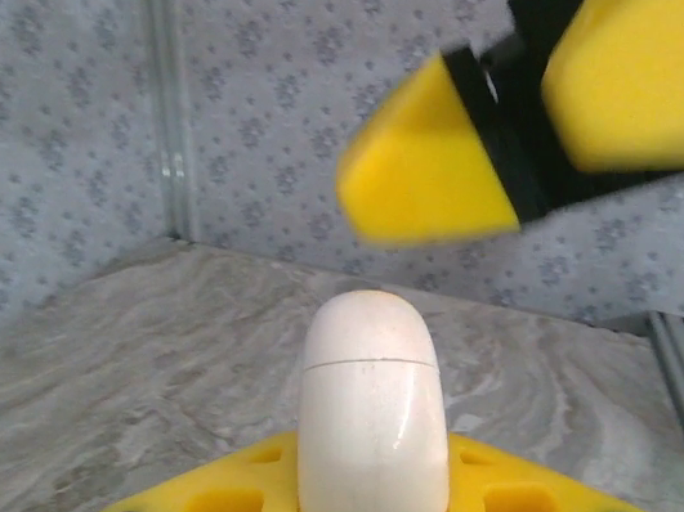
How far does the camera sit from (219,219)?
81.2cm

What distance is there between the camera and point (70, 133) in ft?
2.038

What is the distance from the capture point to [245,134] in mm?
738

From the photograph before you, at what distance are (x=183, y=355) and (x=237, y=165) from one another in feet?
1.096

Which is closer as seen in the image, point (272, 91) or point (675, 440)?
point (675, 440)

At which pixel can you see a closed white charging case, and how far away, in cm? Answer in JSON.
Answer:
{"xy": [370, 417], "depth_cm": 6.0}

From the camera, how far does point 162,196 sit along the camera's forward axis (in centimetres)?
79.5

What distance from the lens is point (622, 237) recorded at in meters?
0.641

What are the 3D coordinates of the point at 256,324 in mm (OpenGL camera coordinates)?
(-99, -81, -590)

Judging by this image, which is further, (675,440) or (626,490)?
(675,440)

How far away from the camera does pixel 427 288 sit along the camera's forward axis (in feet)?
2.471

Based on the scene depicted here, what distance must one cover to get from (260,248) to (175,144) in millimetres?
201

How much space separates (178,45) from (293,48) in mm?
172

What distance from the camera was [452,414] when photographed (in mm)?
479

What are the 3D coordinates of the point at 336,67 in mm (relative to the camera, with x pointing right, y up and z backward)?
(-6, 242, -658)

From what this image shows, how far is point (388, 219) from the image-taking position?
0.133 meters

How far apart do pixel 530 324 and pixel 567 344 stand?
0.051 m

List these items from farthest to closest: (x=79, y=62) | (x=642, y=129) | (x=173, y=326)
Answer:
(x=79, y=62) > (x=173, y=326) > (x=642, y=129)
